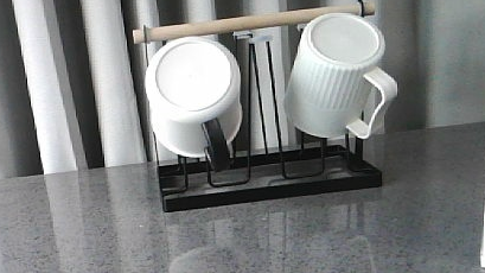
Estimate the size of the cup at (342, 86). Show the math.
Actual size ≈ 11.7 cm
Edges: (329, 136), (361, 18)
Apparent size = √((361 − 329)² + (136 − 18)²) = 122 px
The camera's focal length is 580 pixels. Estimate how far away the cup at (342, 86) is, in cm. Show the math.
Depth = focal length × actual size ÷ apparent size = 580 × 11.7 ÷ 122 = 55.6 cm
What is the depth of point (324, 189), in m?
0.596
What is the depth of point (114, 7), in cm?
72.6
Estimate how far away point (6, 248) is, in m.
0.542
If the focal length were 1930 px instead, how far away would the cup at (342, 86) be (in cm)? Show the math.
Depth = focal length × actual size ÷ apparent size = 1930 × 11.7 ÷ 122 = 185.1 cm
